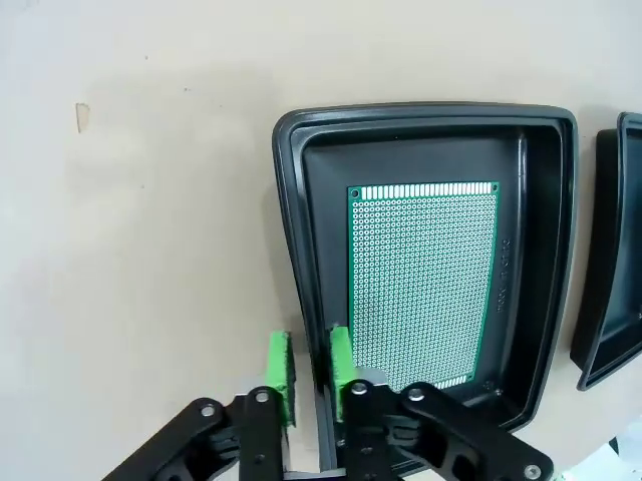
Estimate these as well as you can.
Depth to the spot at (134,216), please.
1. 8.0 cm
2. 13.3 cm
2. 13.3 cm

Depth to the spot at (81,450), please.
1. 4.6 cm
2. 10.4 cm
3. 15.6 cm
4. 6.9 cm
3. 15.6 cm

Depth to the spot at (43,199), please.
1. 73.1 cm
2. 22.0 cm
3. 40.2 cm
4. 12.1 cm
4. 12.1 cm

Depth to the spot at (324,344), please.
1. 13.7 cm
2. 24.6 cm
1. 13.7 cm

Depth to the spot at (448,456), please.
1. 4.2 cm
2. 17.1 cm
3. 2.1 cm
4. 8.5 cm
4. 8.5 cm

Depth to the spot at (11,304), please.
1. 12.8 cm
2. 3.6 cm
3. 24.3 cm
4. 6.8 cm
1. 12.8 cm

